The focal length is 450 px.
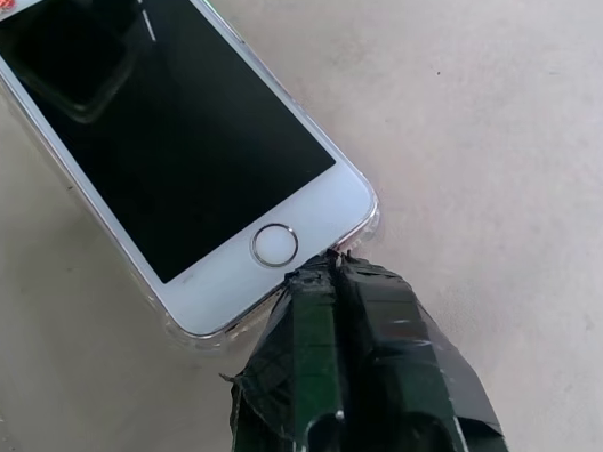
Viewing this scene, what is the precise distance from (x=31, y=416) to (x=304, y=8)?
13.9 centimetres

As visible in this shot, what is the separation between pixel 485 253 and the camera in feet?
0.392

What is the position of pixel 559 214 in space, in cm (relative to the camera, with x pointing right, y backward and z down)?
(7.1, -12.6, -0.3)

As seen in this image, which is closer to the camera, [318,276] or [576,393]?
[318,276]

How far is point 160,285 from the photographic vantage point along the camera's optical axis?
0.098 metres

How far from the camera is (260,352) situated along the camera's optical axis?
2.56 inches

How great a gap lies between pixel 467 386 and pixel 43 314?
9.9cm

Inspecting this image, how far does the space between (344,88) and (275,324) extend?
0.091 metres

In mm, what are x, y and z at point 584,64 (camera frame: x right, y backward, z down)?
(91, -149, -52)

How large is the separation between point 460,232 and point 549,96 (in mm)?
58

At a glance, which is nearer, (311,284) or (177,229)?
(311,284)

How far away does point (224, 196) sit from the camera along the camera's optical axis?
4.24 inches

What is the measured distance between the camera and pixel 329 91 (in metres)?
0.137

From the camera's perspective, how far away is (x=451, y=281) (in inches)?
4.57

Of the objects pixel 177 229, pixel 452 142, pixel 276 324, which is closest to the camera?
pixel 276 324

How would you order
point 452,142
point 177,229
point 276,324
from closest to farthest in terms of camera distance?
point 276,324
point 177,229
point 452,142

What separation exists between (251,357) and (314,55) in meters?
0.106

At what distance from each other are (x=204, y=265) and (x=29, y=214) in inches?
2.20

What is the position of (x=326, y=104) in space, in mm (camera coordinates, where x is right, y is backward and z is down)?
(7, -136, -36)

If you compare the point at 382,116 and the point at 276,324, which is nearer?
the point at 276,324

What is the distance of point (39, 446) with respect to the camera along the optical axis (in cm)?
9.7

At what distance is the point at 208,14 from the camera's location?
12.5 centimetres

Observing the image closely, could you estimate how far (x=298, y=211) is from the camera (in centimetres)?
10.7
